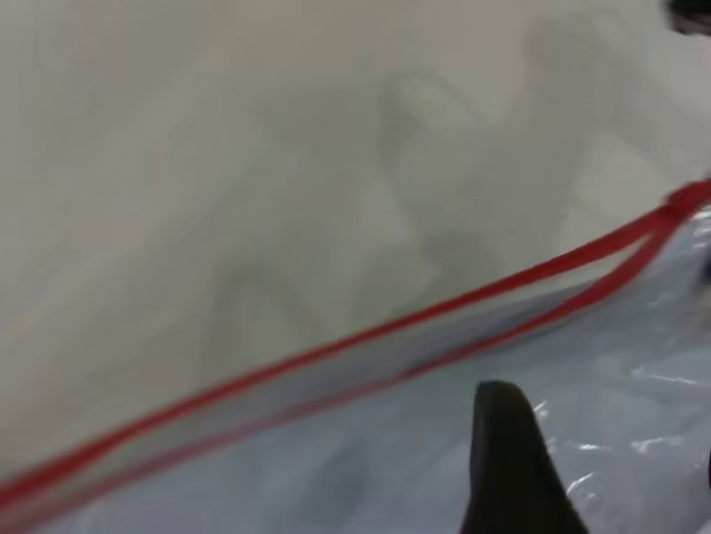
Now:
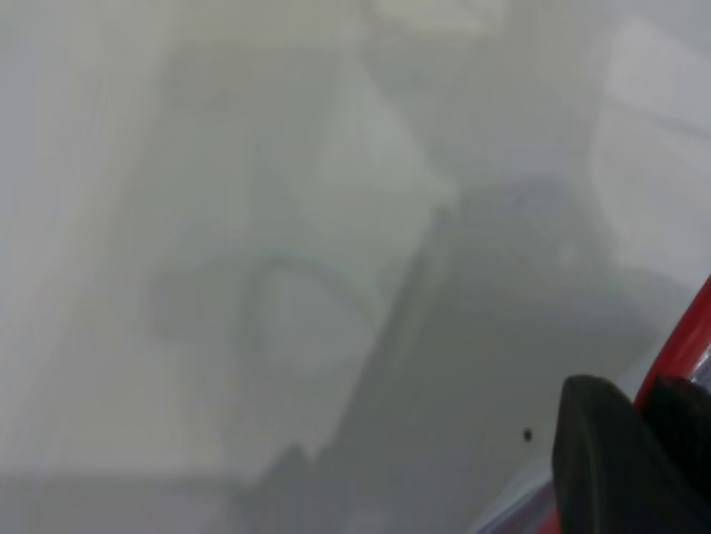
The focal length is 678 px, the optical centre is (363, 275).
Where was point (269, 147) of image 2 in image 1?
[267, 101]
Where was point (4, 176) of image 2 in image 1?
[70, 67]
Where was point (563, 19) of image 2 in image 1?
[527, 74]
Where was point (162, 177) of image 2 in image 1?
[182, 99]
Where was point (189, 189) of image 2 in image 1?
[199, 113]
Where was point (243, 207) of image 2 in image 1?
[236, 137]
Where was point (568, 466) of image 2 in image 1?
on the gripper
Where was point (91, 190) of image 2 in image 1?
[128, 94]
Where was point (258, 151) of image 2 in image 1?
[258, 102]
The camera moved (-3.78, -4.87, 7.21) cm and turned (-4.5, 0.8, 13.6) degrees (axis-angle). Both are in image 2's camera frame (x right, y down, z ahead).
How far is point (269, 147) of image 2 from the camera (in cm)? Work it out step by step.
Match in image 1: (267, 101)
Lens distortion: small
With the camera's turn undone = (267, 101) rotated by (4.5, -0.8, -13.6) degrees = (210, 73)
Parallax in y = 73 - 147 = -74 px
Pixels from centre = 73 - 275 = -202 px
Depth = (focal length * move down - pixels from centre * move ahead) / parallax = (678 * (-4.87) - (-202) * 7.21) / (-74) = (-3301.86 - (-1456.42)) / (-74) = -1845.44 / (-74) = 24.9 cm
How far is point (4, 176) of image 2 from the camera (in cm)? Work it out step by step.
Match in image 1: (70, 67)
Lens distortion: small
With the camera's turn undone = (70, 67) rotated by (4.5, -0.8, -13.6) degrees = (3, 85)
Parallax in y = 85 - 176 = -91 px
Pixels from centre = 85 - 275 = -190 px
Depth = (focal length * move down - pixels from centre * move ahead) / parallax = (678 * (-4.87) - (-190) * 7.21) / (-91) = (-3301.86 - (-1369.9)) / (-91) = -1931.96 / (-91) = 21.2 cm
